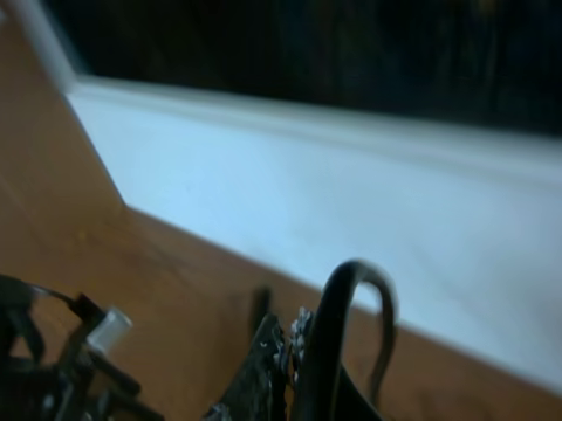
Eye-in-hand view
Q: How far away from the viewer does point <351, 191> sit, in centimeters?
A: 56.2 centimeters
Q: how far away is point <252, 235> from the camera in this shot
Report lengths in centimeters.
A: 81.3 centimeters
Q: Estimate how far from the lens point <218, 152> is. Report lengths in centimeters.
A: 69.8 centimeters
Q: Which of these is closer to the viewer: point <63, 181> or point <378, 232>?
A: point <378, 232>
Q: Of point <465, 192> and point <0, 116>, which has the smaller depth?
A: point <465, 192>
